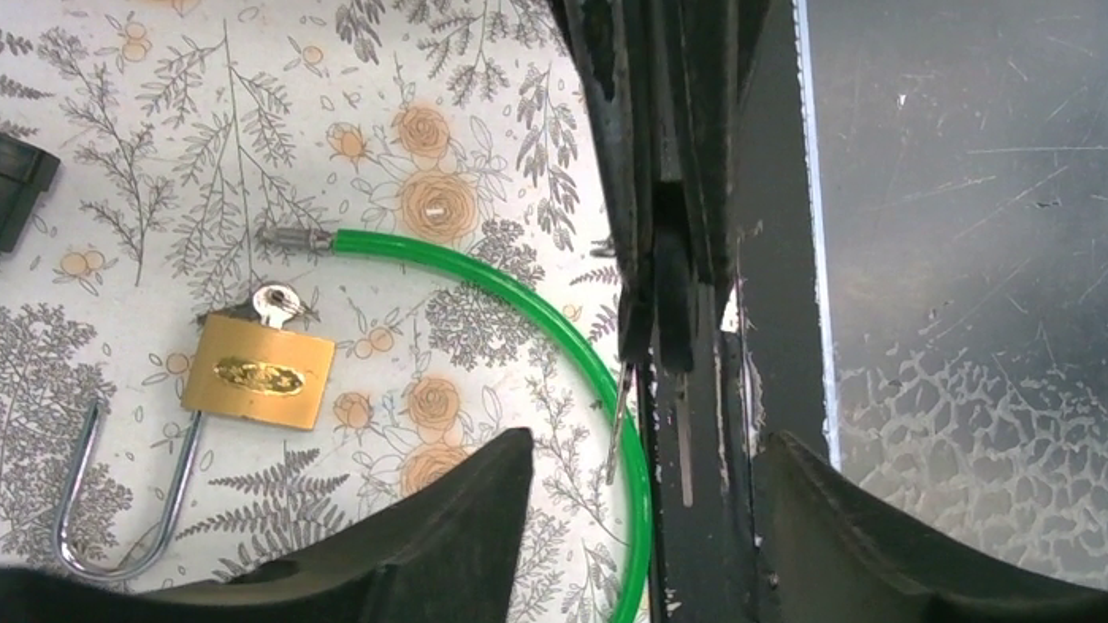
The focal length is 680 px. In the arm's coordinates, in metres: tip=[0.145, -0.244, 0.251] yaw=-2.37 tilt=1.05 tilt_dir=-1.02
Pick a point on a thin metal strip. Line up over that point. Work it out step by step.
Thin metal strip: pixel (617, 420)
Spot straight below the gripper: (499, 447)
Error right in the picture ≈ 0.065 m
Error up in the picture ≈ 0.015 m
Picture right, in the arm's axes = (cos(yaw), sin(yaw)) = (cos(-2.37), sin(-2.37)) = (-0.717, -0.697)
Picture up, in the arm's axes = (-sin(yaw), cos(yaw)) = (0.697, -0.717)
Move = error right × picture right + error up × picture up = 0.065 × (-0.717, -0.697) + 0.015 × (0.697, -0.717) = (-0.036, -0.056) m
New position = tip + move = (0.145, -0.244) + (-0.036, -0.056) = (0.109, -0.300) m
Length of the move = √((-0.036)² + (-0.056)²) = 0.067 m
Lined up to begin with (within 0.02 m)? 0.067 ≥ 0.02, so no
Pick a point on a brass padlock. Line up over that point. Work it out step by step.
Brass padlock: pixel (257, 374)
Spot straight below the gripper: (499, 447)
Error right in the picture ≈ -0.116 m
Error up in the picture ≈ 0.034 m
Picture right, in the arm's axes = (cos(yaw), sin(yaw)) = (cos(-2.37), sin(-2.37)) = (-0.717, -0.697)
Picture up, in the arm's axes = (-sin(yaw), cos(yaw)) = (0.697, -0.717)
Move = error right × picture right + error up × picture up = -0.116 × (-0.717, -0.697) + 0.034 × (0.697, -0.717) = (0.107, 0.056) m
New position = tip + move = (0.145, -0.244) + (0.107, 0.056) = (0.252, -0.188) m
Length of the move = √(0.107² + 0.056²) = 0.121 m
Lined up to begin with (within 0.02 m)? 0.121 ≥ 0.02, so no
